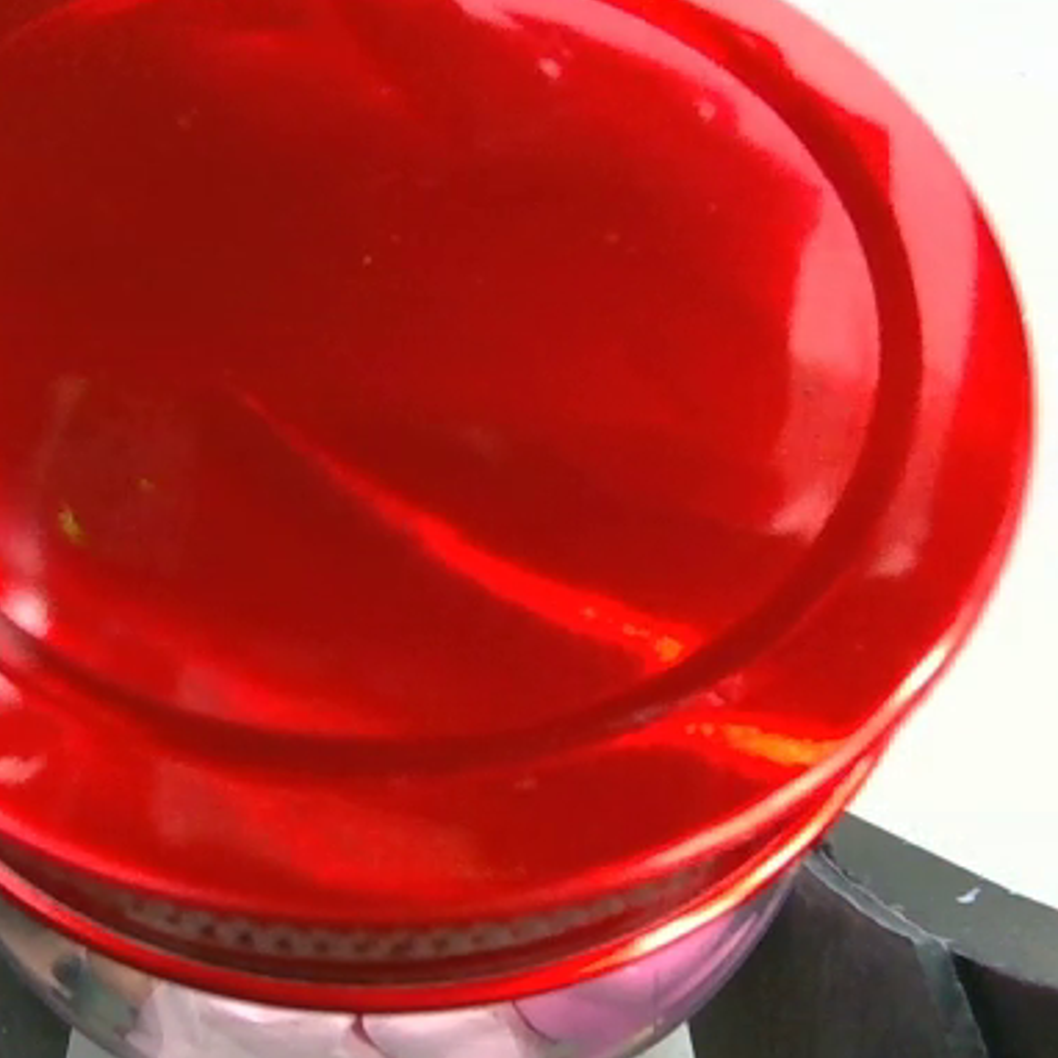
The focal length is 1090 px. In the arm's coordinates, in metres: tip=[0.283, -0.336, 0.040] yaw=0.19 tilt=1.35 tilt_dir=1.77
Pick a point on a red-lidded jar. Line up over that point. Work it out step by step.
Red-lidded jar: pixel (358, 408)
Spot straight below the gripper: (378, 742)
Offset right in the picture ≈ 0.006 m
Offset up in the picture ≈ -0.016 m (as if seen from straight overhead; perspective puts the point's pixel above the landing spot)
Picture right, in the arm's axes = (cos(yaw), sin(yaw)) = (cos(0.19), sin(0.19)) = (0.982, 0.189)
Picture up, in the arm's axes = (-sin(yaw), cos(yaw)) = (-0.189, 0.982)
Move = offset right × picture right + offset up × picture up = 0.006 × (0.982, 0.189) + (-0.016) × (-0.189, 0.982) = (0.009, -0.015) m
New position = tip + move = (0.283, -0.336) + (0.009, -0.015) = (0.292, -0.351) m
Distance to move = √(0.009² + (-0.015)²) = 0.017 m
Lined up before the move (within 0.02 m)? 0.017 < 0.02, so yes
